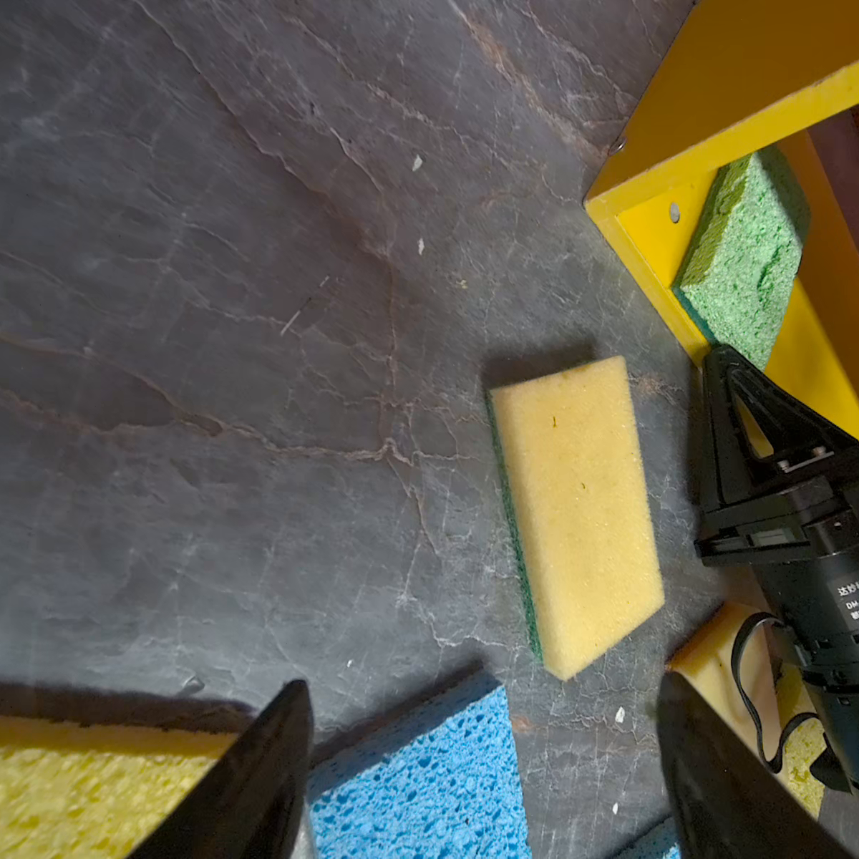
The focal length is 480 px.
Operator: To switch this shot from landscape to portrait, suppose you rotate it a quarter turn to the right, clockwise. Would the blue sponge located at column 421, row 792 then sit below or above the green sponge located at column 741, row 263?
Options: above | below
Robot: above
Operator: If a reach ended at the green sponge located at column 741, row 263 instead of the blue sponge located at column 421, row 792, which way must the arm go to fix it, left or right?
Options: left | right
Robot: left
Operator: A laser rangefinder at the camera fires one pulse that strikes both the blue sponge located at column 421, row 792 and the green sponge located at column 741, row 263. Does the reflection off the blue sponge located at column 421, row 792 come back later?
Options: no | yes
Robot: no
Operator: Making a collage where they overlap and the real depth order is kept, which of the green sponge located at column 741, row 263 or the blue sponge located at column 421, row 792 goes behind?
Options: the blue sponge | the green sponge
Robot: the green sponge
